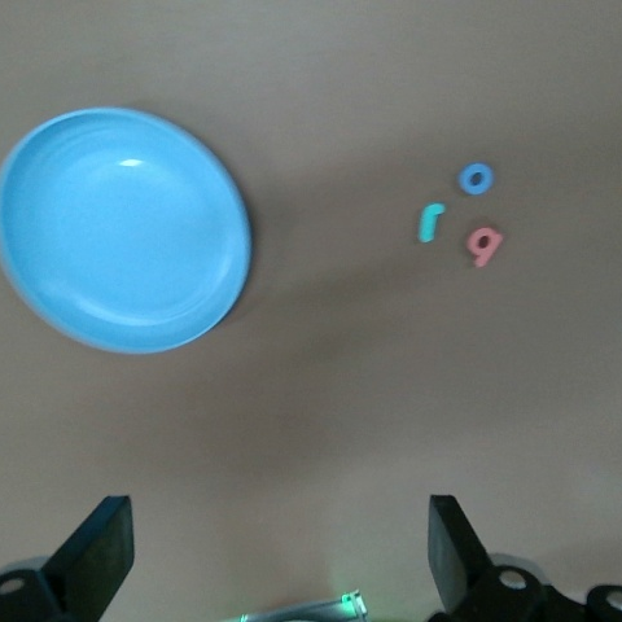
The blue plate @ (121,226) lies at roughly 16.3 inches from the camera.
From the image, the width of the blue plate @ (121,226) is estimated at 7.7 inches.
